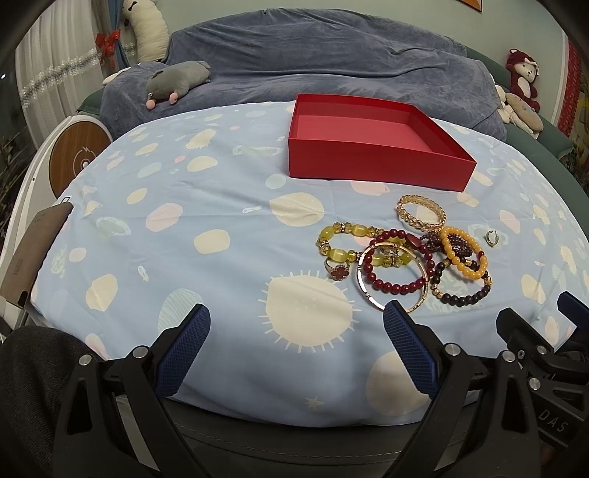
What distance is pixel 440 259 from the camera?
7.01 inches

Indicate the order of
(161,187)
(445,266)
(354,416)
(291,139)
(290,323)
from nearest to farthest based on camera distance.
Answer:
(354,416) < (290,323) < (445,266) < (291,139) < (161,187)

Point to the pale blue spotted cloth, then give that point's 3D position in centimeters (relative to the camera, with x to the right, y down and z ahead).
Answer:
(221,206), at (-7.7, -3.4, 22.8)

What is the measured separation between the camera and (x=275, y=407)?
110mm

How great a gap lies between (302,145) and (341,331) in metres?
0.180

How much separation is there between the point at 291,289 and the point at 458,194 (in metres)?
0.254

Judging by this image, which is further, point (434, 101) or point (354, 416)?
point (434, 101)

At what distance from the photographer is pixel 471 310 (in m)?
0.140

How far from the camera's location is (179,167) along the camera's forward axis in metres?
0.292

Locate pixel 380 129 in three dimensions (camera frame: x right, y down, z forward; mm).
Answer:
(160, -205, 367)

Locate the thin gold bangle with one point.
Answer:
[392,276]

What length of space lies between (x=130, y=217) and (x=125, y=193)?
7.0cm

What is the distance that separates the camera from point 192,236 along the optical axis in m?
0.200

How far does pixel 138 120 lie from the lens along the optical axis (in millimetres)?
819

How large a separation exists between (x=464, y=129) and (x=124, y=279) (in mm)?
773

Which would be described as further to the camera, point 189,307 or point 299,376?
point 189,307

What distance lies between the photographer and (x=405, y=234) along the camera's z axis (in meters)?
0.182

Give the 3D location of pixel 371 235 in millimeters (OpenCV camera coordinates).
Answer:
(69, -3, 196)

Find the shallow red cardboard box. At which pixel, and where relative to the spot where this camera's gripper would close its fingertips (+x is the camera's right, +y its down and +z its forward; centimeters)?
[372,162], offset (8.6, -11.9, 10.0)

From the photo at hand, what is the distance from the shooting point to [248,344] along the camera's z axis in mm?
136
